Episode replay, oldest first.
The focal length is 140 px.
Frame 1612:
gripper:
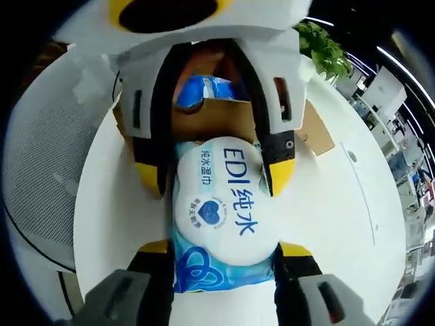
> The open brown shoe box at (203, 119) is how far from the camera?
roughly 13.0cm
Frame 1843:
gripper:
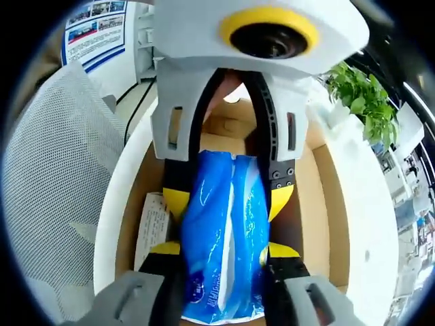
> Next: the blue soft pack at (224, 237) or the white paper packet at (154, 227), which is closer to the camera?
the blue soft pack
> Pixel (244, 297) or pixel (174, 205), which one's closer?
pixel (244, 297)
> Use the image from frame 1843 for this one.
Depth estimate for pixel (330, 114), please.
roughly 42.8cm
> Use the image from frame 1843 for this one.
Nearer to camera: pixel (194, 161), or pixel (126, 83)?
pixel (194, 161)
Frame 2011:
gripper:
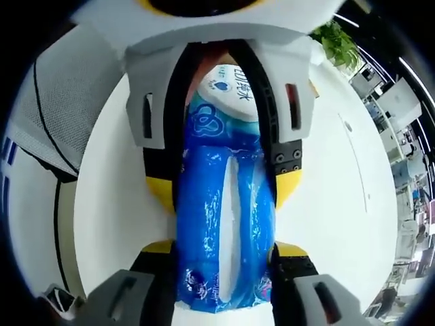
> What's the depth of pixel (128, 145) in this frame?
roughly 15.1cm
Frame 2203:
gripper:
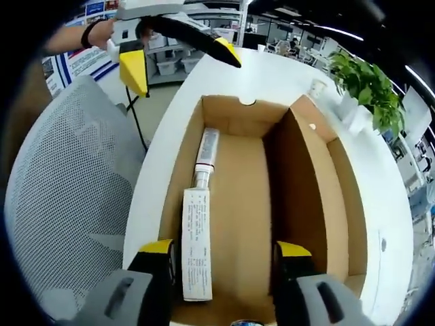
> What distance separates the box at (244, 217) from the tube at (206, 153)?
roughly 11.2cm
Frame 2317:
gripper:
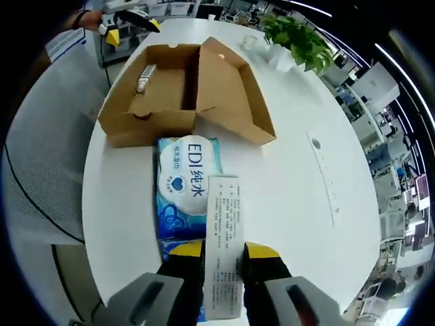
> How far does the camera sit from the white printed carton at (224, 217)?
roughly 10.0cm
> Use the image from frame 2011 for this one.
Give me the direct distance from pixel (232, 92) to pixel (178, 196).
roughly 10.7cm
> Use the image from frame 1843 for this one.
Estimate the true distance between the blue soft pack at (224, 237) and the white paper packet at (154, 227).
roughly 7.1cm
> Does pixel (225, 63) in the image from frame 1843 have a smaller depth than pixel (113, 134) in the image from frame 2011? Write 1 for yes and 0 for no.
1
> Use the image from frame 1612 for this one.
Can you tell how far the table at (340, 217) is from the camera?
roughly 18.1cm
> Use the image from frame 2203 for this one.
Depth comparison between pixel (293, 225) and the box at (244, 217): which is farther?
the box at (244, 217)
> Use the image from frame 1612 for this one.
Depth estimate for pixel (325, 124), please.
roughly 31.2cm
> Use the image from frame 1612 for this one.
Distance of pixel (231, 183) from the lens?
roughly 10.5cm
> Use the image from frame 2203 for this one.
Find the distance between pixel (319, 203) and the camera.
roughly 12.8cm
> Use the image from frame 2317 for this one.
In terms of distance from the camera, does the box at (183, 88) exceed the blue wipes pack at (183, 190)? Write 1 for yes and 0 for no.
1
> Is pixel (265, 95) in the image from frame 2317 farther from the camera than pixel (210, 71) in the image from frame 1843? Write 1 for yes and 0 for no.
1
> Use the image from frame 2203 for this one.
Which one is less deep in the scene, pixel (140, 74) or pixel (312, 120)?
pixel (140, 74)
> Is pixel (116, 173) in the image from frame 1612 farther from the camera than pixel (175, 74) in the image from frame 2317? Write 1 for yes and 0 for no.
0
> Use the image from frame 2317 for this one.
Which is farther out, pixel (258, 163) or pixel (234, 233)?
pixel (258, 163)
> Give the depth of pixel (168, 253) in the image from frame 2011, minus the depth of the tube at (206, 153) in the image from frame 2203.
-14.4cm
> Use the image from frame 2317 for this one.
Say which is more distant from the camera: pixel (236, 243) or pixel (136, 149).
pixel (136, 149)
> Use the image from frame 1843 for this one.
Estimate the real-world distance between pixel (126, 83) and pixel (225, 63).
roughly 230.0cm
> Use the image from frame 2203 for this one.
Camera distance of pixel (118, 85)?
roughly 115.6cm
